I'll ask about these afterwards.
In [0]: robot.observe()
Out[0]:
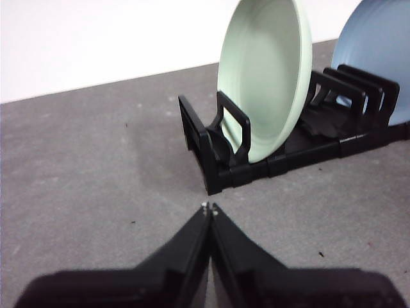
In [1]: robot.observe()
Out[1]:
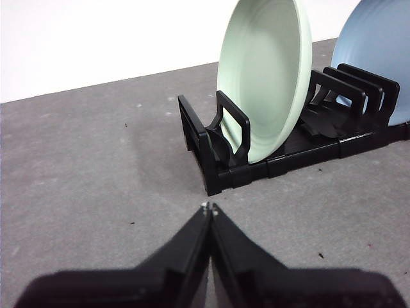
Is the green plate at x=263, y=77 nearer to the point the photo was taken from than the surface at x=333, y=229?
No.

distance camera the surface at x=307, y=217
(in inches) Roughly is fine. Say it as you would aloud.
Eleven inches.

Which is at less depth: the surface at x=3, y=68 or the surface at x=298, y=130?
The surface at x=298, y=130.

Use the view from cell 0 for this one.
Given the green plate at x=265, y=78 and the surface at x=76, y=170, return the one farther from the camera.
The surface at x=76, y=170.

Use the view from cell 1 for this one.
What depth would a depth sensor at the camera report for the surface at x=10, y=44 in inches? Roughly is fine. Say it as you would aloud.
Twenty-five inches.

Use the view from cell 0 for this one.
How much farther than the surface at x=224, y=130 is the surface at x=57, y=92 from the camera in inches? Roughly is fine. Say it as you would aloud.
Thirteen inches.

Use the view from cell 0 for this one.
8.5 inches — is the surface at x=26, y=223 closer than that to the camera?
No.

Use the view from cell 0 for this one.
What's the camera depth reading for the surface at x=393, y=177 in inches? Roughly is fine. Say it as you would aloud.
Thirteen inches.

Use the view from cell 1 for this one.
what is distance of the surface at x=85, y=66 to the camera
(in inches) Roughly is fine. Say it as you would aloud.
Twenty-eight inches.

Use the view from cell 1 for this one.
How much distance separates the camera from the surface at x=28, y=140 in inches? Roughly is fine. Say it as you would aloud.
Twenty inches.

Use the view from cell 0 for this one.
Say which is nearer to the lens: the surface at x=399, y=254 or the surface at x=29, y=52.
The surface at x=399, y=254.

